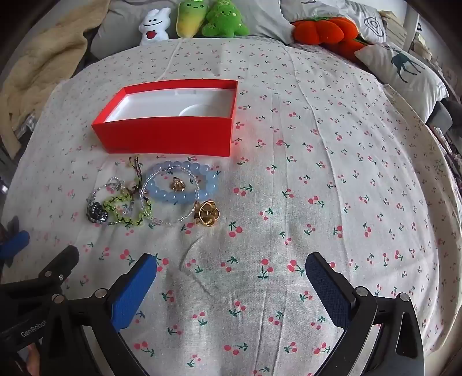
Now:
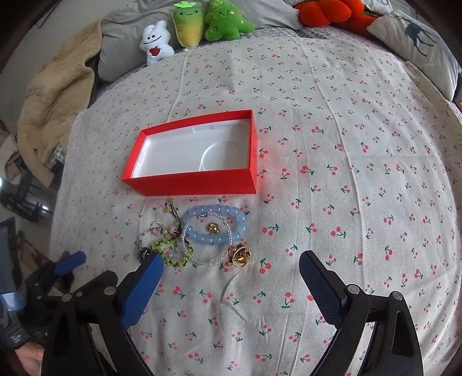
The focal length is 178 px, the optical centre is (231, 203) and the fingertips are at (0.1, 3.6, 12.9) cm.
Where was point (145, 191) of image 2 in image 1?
[111, 146]
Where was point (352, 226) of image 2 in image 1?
[329, 198]
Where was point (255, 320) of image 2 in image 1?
[224, 295]
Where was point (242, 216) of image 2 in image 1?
[213, 175]
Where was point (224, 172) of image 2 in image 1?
[203, 119]
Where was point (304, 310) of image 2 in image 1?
[285, 282]
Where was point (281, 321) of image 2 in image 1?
[258, 296]
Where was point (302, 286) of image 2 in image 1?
[281, 253]
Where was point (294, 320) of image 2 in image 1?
[274, 294]
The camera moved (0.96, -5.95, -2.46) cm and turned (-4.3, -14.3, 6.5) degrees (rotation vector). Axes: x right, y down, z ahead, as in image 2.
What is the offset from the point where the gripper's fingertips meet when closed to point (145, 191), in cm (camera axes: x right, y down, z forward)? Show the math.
In image 1: (111, 146)
Lens distortion: too large to triangulate
Estimated depth ≈ 23.8 cm
Right of the camera ≈ -12.5 cm
Down from the camera ≈ -1.8 cm
From the fingertips = (right, down, depth) − fingertips = (-12.5, -1.8, 23.8) − (0.1, 3.6, 12.9) = (-12.6, -5.4, 10.9) cm
Between the fingers? no
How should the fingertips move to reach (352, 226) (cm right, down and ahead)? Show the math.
In image 1: (329, 198)
Lens distortion: too large to triangulate
Estimated depth ≈ 16.9 cm
Right of the camera ≈ 13.8 cm
Down from the camera ≈ 2.7 cm
From the fingertips = (right, down, depth) − fingertips = (13.8, 2.7, 16.9) − (0.1, 3.6, 12.9) = (13.7, -0.9, 4.0) cm
Between the fingers? no
